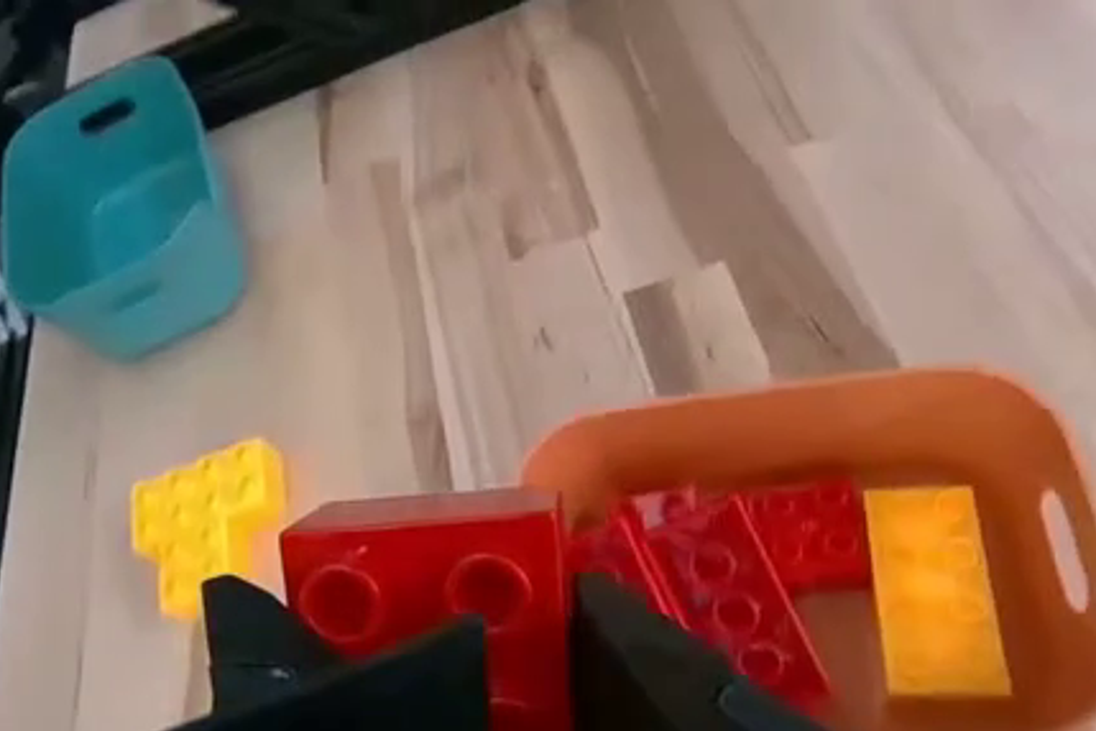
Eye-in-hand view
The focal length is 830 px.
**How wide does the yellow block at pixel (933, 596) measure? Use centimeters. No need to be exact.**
Approximately 3 centimeters

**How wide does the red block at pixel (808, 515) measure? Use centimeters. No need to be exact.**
Approximately 3 centimeters

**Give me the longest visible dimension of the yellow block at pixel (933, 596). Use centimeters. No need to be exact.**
Approximately 6 centimeters

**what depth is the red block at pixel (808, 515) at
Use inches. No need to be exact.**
Approximately 11 inches

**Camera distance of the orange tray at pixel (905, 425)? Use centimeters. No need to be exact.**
Approximately 27 centimeters

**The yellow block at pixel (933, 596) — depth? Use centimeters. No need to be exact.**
Approximately 25 centimeters

